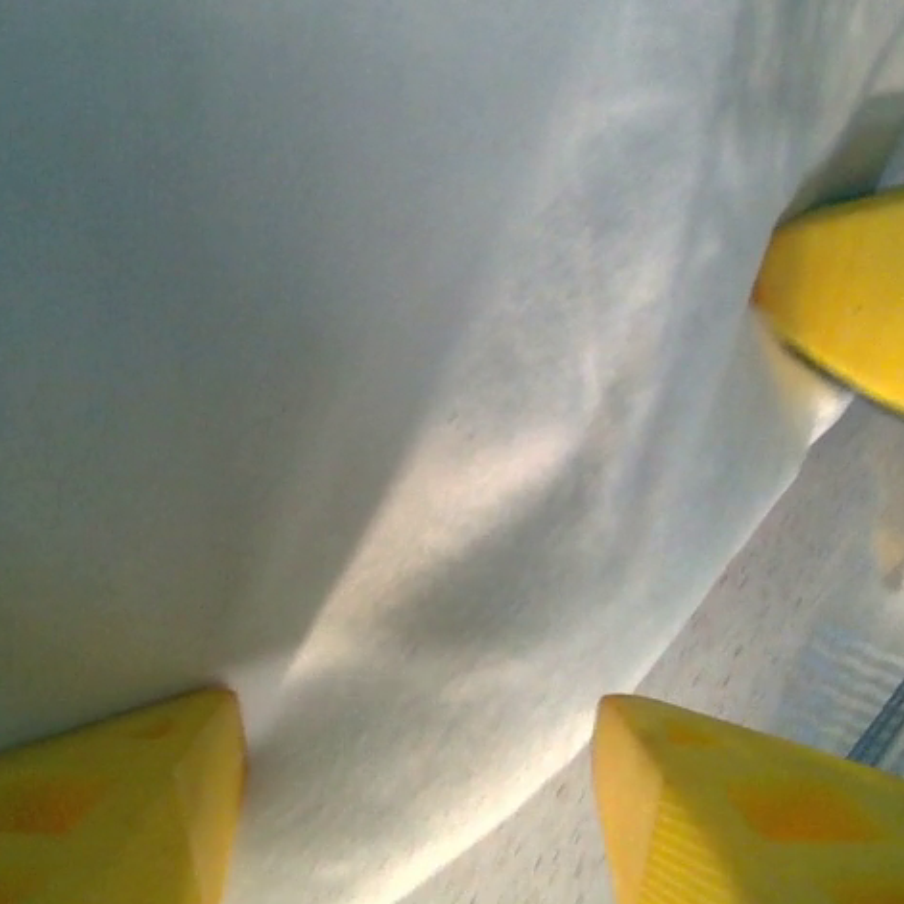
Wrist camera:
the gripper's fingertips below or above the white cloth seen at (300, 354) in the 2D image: below
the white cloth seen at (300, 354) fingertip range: 2.0 inches
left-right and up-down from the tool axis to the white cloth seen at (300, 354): 0.6 inches to the left, then 1.6 inches up
